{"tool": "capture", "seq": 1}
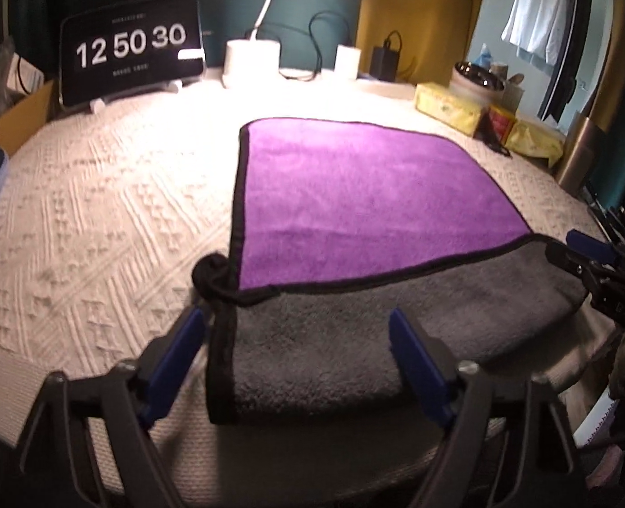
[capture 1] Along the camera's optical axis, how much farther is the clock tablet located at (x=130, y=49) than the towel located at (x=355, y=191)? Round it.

by 2 inches

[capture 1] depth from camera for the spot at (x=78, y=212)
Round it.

Looks like 6 inches.

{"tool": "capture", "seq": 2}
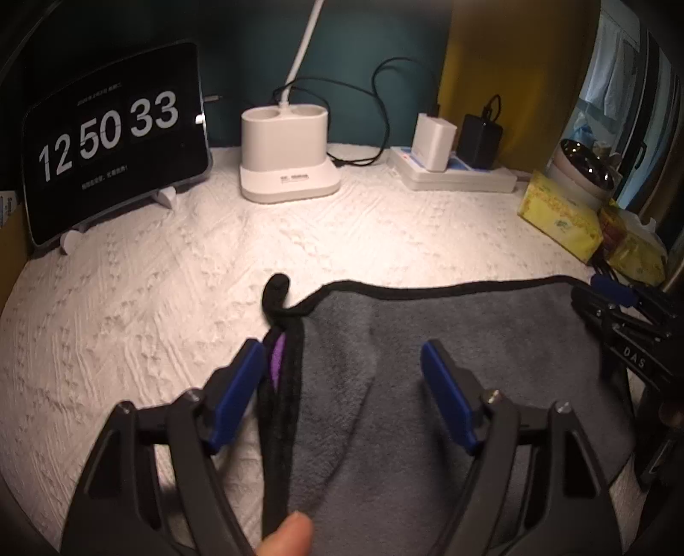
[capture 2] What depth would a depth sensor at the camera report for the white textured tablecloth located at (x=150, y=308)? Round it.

Roughly 6 inches.

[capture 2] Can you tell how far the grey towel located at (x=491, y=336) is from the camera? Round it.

Somewhere near 6 inches.

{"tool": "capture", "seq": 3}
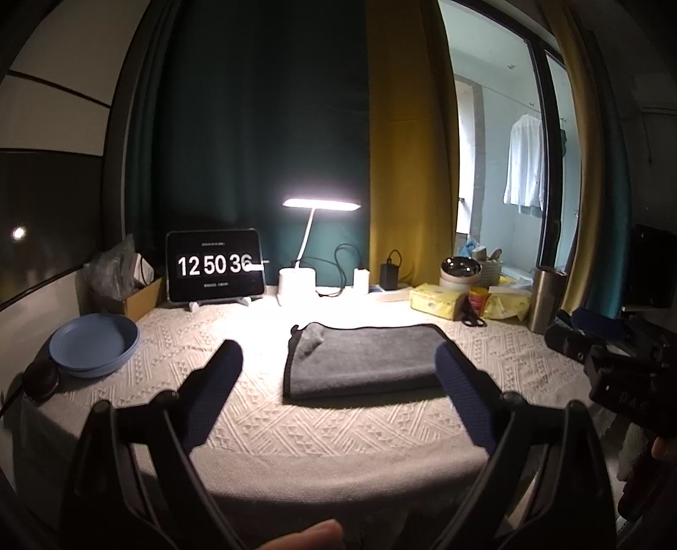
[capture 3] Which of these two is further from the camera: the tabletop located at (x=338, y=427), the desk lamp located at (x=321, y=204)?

It would be the desk lamp.

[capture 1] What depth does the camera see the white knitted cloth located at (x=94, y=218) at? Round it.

The white knitted cloth located at (x=94, y=218) sits about 6 inches away.

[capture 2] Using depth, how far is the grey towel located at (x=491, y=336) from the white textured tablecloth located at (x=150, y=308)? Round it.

Just about 9 inches.

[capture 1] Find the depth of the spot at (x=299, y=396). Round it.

The camera is 4 inches from the spot at (x=299, y=396).

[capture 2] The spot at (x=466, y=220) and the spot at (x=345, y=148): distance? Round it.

My estimate is 7 inches.

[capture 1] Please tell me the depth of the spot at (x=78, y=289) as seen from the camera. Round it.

5 inches or so.

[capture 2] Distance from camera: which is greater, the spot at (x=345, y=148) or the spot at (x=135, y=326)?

That would be the spot at (x=345, y=148).

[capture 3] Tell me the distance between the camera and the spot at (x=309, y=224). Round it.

Close to 24 inches.

